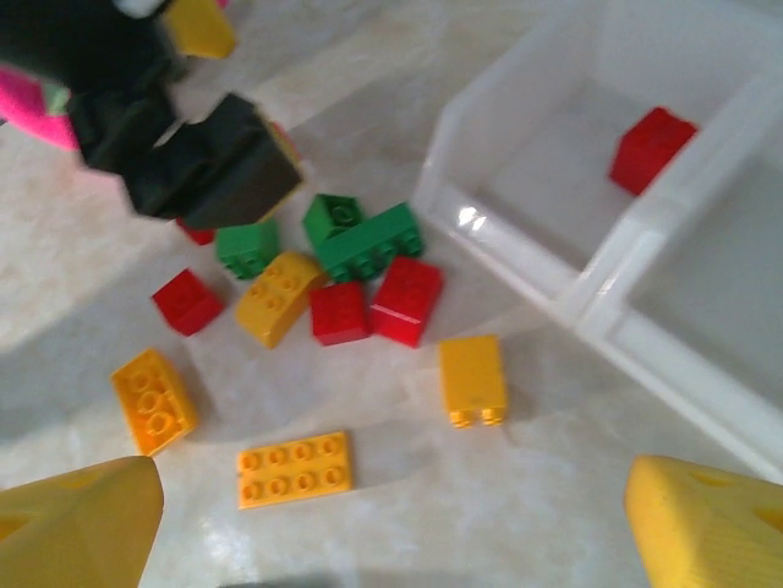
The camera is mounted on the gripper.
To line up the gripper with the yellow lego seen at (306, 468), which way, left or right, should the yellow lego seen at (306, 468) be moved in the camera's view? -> Right
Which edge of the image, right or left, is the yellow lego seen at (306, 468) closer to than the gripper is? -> Left
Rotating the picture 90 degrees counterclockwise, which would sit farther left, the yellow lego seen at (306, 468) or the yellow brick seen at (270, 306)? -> The yellow brick
